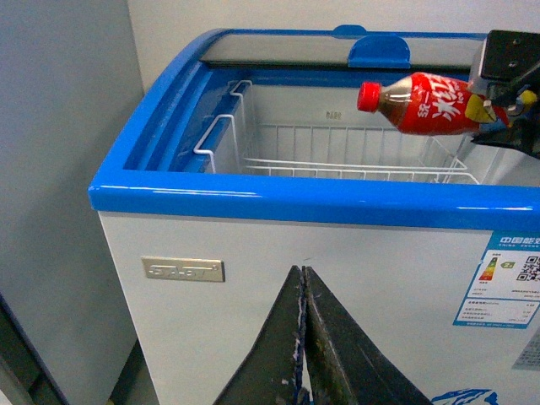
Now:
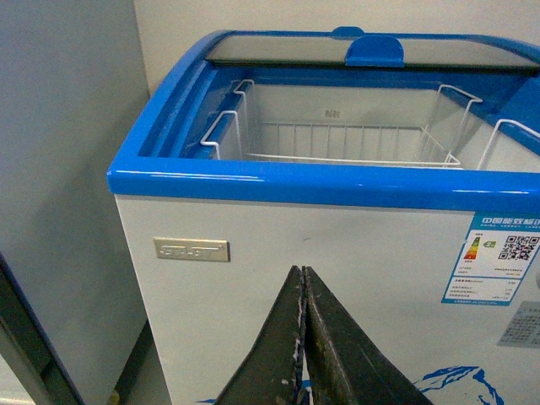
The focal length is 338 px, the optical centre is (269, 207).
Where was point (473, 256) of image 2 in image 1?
[489, 278]
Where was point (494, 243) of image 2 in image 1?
[512, 264]
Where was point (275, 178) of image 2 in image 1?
[273, 194]
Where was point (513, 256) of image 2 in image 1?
[533, 278]
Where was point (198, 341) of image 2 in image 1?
[192, 362]
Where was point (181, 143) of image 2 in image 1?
[173, 151]
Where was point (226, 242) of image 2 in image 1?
[220, 262]
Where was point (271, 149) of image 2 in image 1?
[269, 153]
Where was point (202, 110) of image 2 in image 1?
[195, 115]
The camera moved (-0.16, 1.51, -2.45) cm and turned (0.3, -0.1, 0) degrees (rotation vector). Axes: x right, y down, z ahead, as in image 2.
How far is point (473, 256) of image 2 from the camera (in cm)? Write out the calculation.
Match in image 1: (489, 278)
Lens distortion: small
Corrected for the turn = (489, 278) rotated by (-0.3, 0.1, 0) degrees = (490, 280)
Parallax in y = 280 - 256 = 24 px
Pixels from centre = 280 - 207 = 73 px
Depth = (focal length · move down - pixels from centre · move ahead) / parallax = (338 · 1.51 - 73 · (-2.45)) / 24 = (510.38 - (-178.85)) / 24 = 689.23 / 24 = 28.7 cm
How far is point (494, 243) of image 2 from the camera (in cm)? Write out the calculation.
Match in image 1: (512, 264)
Lens distortion: small
Corrected for the turn = (512, 264) rotated by (-0.3, 0.1, 0) degrees = (513, 266)
Parallax in y = 266 - 243 = 23 px
Pixels from centre = 266 - 207 = 59 px
Depth = (focal length · move down - pixels from centre · move ahead) / parallax = (338 · 1.51 - 59 · (-2.45)) / 23 = (510.38 - (-144.55)) / 23 = 654.93 / 23 = 28.5 cm
